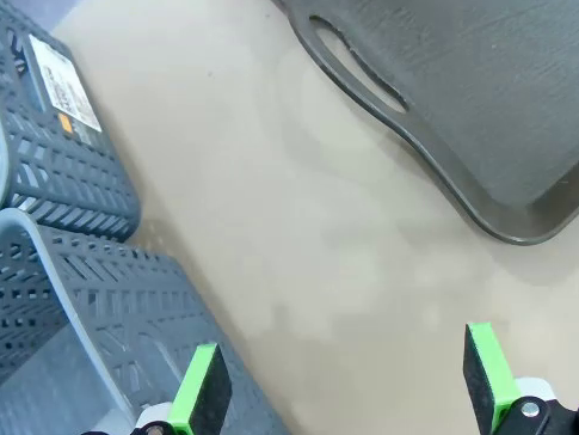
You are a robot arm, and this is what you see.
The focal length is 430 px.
If I'm looking through this camera, how far away is point [282, 61] in meters?

0.270 metres

If I'm looking through this camera, how far away is point [419, 95] in meters?

0.241 metres

If I'm looking through this camera, how far away is point [522, 286] in meters?

0.218 metres

If I'm looking through this camera, how far away is point [567, 158] in meters?

0.214 metres

If I'm looking through this camera, how far away is point [487, 394] in meters?

0.099 metres

If I'm looking through this camera, how far away is point [326, 319] in meters?

0.245 metres

What is the depth value of point [220, 117] in meters?

0.277 metres

